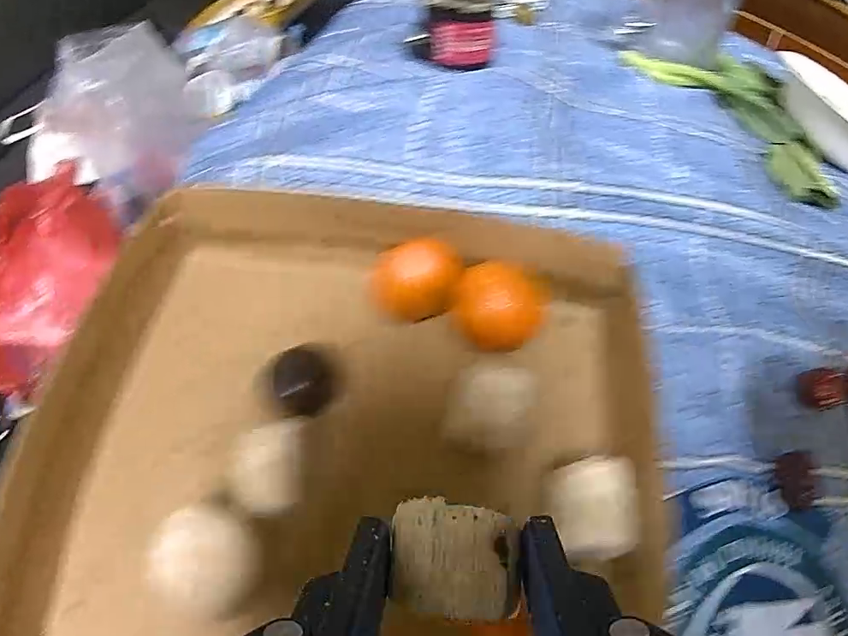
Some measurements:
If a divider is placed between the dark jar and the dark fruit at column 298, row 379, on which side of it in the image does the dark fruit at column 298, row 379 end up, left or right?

left

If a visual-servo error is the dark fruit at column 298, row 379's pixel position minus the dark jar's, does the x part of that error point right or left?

left

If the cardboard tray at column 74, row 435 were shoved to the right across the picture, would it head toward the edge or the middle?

the middle

